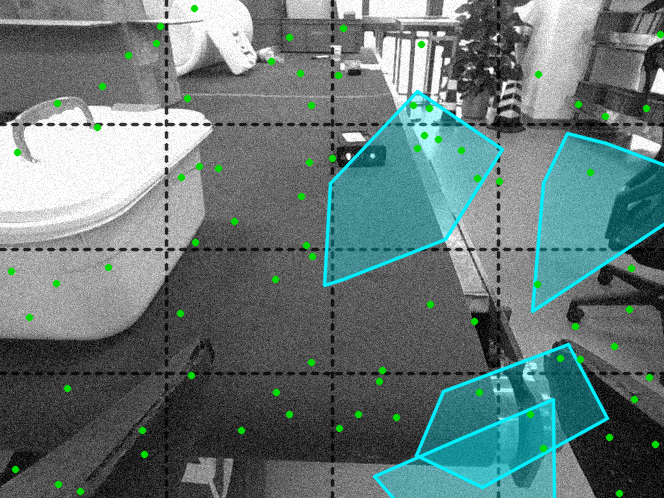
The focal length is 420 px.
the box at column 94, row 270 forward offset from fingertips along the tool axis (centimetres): 22
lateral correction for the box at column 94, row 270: left
